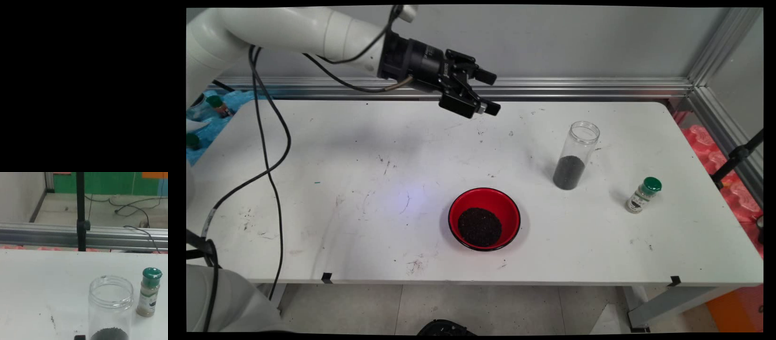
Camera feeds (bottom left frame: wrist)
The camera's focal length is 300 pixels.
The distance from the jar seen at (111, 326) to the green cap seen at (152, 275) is 7.6 in.
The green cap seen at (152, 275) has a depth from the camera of 22.5 in.
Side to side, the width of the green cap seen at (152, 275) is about 1.3 in.
